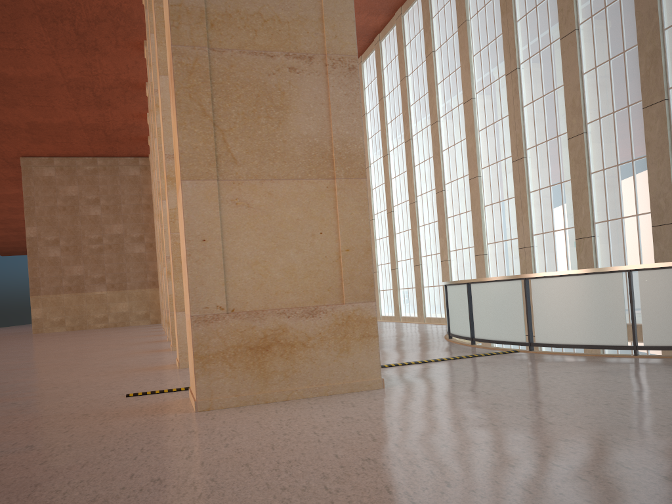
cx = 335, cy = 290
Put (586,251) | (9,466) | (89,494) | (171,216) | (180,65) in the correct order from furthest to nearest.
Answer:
(586,251)
(171,216)
(180,65)
(9,466)
(89,494)

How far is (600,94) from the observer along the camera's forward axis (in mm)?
18904

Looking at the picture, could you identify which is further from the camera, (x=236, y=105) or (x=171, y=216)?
(x=171, y=216)

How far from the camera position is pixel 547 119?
70.3 ft

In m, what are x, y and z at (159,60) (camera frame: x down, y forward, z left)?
(-6.01, 15.17, 4.60)

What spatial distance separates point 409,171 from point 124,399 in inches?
984

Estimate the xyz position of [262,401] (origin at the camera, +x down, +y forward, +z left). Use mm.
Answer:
(1745, 9060, 1142)

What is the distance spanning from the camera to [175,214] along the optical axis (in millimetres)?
15169

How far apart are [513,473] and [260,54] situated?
740 cm

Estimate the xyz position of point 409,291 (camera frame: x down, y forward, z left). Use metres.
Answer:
(0.06, 34.07, -4.29)

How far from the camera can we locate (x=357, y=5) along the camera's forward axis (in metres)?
31.8

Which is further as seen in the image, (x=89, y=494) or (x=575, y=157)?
(x=575, y=157)

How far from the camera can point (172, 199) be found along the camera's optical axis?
15156mm

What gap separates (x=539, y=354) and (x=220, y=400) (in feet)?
24.0

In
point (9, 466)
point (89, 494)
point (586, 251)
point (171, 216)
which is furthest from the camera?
point (586, 251)

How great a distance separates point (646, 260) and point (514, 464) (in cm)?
1489

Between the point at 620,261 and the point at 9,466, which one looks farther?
the point at 620,261

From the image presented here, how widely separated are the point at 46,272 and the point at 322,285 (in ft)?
182

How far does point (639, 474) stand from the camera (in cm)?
464

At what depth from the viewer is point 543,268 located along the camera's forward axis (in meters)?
22.3

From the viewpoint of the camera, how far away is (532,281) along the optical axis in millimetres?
13031

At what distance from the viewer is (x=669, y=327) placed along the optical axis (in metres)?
10.8

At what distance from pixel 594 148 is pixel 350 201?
43.2 feet
